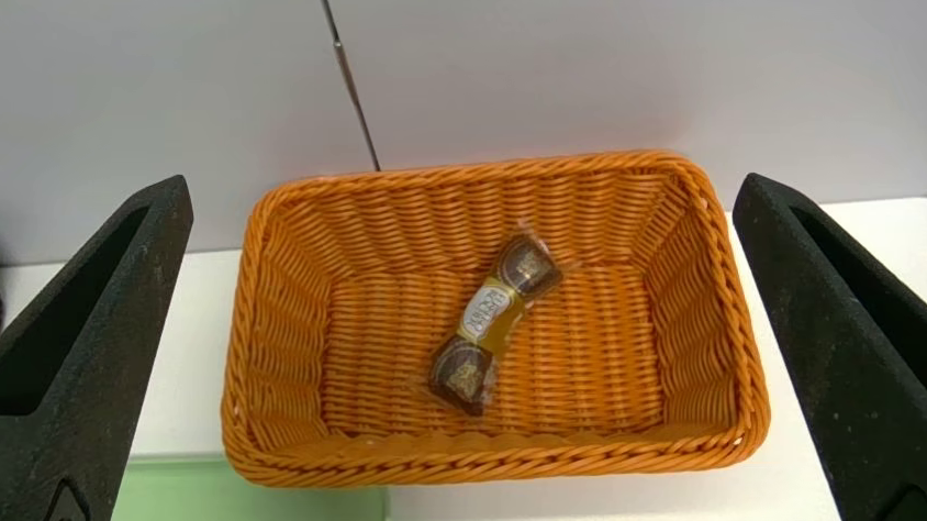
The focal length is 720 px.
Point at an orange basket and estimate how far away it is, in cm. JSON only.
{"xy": [283, 335], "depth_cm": 46.4}
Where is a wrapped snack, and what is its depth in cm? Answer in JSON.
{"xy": [492, 321], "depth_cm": 44.6}
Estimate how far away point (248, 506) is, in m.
0.462
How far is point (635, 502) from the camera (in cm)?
43.1
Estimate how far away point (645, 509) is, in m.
0.429
